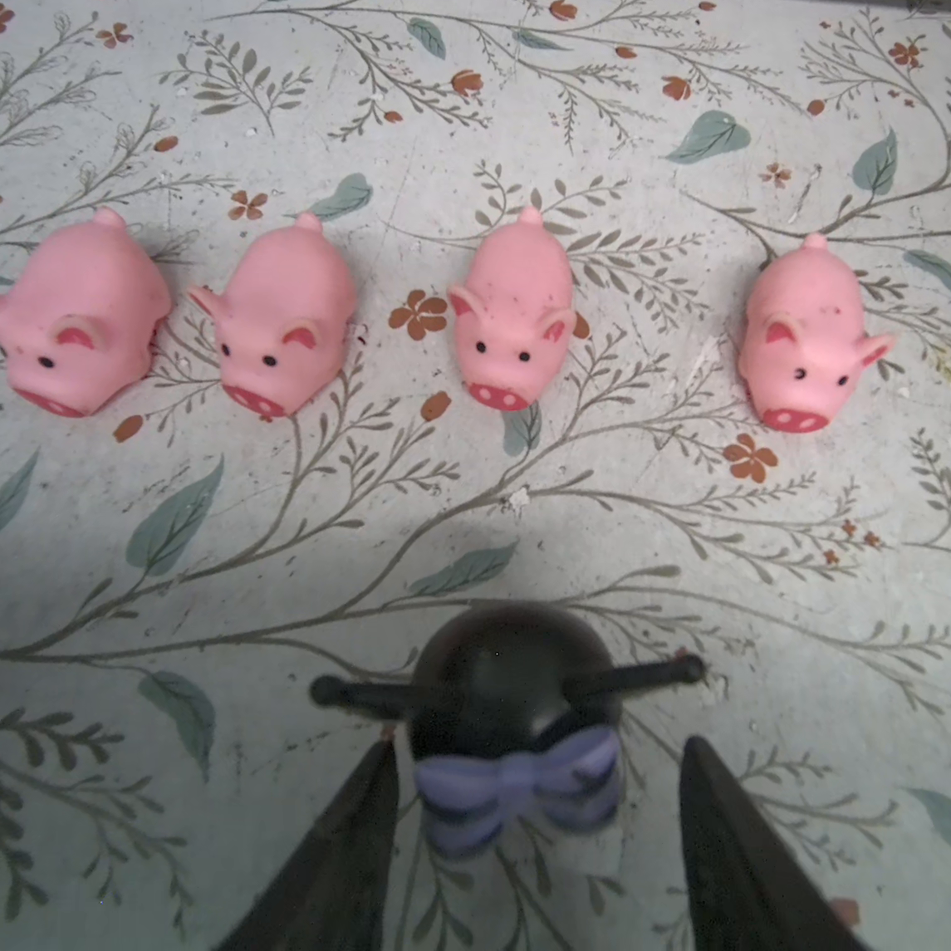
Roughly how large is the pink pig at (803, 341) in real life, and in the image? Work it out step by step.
Actual size ≈ 3.8 cm
Edge pixels: (757, 281), (847, 398)
Size in the image = √((847 - 757)² + (398 - 281)²) = 148 px
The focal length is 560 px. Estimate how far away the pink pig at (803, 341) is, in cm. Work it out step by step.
Depth = focal length · actual size / size in the image = 560 · 3.8 / 148 = 14.4 cm
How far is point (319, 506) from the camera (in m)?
0.149
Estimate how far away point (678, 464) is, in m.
0.158
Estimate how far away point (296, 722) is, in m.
0.131
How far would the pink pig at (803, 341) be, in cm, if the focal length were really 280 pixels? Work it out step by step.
Depth = focal length · actual size / size in the image = 280 · 3.8 / 148 = 7.2 cm
